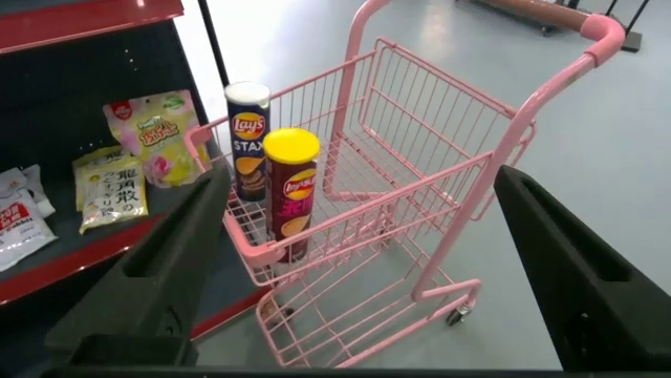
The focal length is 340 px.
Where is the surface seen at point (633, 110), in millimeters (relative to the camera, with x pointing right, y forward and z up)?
(1659, 1884, 444)

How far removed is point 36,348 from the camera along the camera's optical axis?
0.953 meters

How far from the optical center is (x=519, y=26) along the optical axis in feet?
8.599

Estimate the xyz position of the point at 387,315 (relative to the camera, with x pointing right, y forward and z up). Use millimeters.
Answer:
(180, 1103, -394)

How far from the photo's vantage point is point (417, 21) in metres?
2.709

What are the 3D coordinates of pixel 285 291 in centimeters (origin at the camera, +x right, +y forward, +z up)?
(-14.6, 111.9, -32.1)

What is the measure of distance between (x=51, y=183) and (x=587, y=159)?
6.706 ft

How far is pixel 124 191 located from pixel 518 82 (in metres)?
2.289

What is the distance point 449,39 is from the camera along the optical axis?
2547mm

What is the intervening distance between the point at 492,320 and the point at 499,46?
2100mm

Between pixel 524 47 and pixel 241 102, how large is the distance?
2615 millimetres

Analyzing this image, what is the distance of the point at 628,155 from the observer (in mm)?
1651

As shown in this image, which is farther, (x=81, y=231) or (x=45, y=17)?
(x=81, y=231)

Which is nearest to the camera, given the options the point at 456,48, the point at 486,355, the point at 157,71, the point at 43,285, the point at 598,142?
the point at 43,285

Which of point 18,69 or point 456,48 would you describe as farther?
point 456,48

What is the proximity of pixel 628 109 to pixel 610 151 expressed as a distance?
437 millimetres

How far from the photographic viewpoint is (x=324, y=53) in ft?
8.120

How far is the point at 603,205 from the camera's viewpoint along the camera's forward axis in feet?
4.783

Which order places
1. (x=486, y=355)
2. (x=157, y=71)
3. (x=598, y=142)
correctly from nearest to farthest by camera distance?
(x=157, y=71) → (x=486, y=355) → (x=598, y=142)

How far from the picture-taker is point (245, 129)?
0.537 m

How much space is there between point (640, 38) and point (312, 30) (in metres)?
2.307

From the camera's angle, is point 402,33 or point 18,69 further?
point 402,33

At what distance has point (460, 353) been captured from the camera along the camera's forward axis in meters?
1.046
